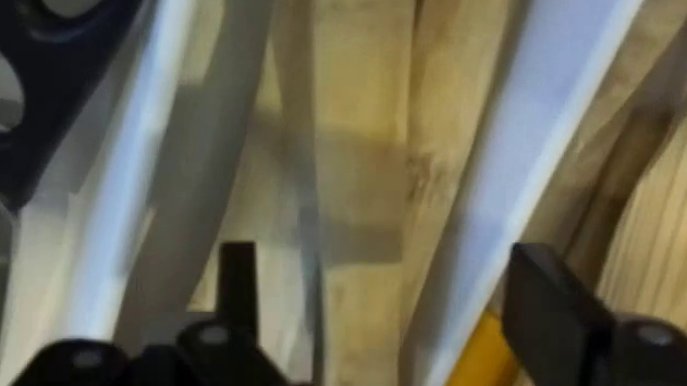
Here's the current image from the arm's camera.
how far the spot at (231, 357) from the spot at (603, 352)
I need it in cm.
Best guess: 6.1 cm.
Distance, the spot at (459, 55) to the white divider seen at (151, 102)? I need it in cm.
I'd say 7.4 cm.
